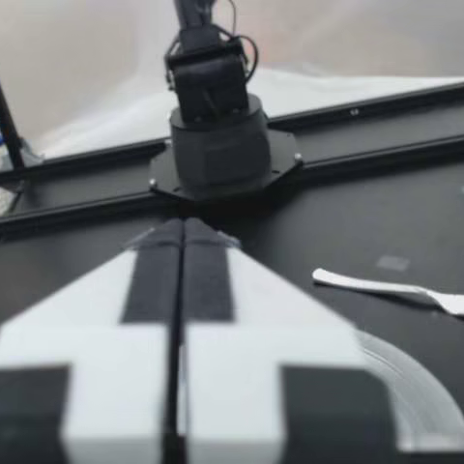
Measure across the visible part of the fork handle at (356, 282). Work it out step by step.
Physical size ≈ 10.4 cm
Opposite edges: (312, 274), (421, 294)
Size in the image = √((421 - 312)² + (294 - 274)²) = 111 px
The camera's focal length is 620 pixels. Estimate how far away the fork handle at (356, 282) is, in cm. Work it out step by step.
Depth = focal length · physical size / size in the image = 620 · 10.4 / 111 = 58.1 cm
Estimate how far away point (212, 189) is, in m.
0.776
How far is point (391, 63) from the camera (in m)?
1.062
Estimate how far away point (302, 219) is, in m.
0.724
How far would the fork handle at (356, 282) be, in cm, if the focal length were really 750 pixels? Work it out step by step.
Depth = focal length · physical size / size in the image = 750 · 10.4 / 111 = 70.3 cm
